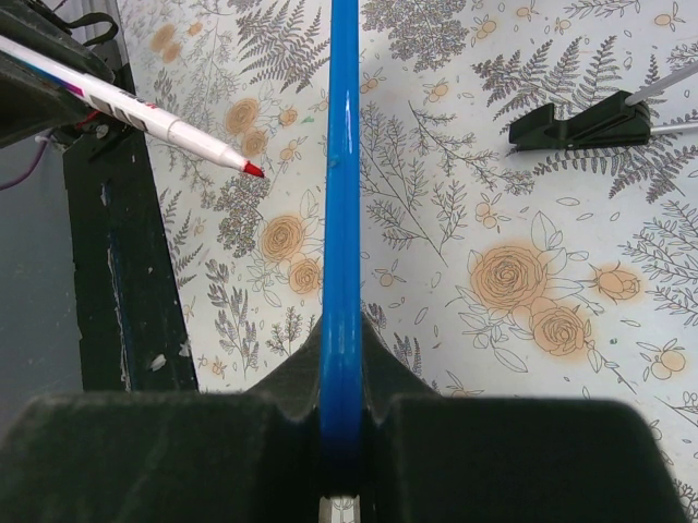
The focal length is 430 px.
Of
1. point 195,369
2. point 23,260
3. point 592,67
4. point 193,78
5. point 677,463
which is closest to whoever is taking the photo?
point 677,463

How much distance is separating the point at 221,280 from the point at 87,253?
0.194m

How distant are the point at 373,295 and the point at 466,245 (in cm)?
6.8

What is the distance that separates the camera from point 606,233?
238mm

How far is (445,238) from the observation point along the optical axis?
278 mm

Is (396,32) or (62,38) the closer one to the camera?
(62,38)

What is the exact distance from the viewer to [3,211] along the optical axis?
551 millimetres

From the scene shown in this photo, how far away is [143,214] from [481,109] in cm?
32.8

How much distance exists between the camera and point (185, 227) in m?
0.389

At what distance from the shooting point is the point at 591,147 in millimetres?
253

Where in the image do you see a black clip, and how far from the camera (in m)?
(578,122), 0.239 m

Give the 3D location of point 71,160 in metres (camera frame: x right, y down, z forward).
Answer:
(-0.339, -0.129, 0.517)

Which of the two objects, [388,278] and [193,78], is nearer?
[388,278]

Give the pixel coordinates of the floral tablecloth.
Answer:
[491,272]

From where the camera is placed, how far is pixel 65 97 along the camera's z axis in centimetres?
15.0

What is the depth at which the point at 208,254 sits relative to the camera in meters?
0.366

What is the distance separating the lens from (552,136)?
247 mm

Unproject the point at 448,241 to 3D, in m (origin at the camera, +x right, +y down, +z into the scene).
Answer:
(0.064, -0.016, 0.277)

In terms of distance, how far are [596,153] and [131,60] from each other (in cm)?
53.9
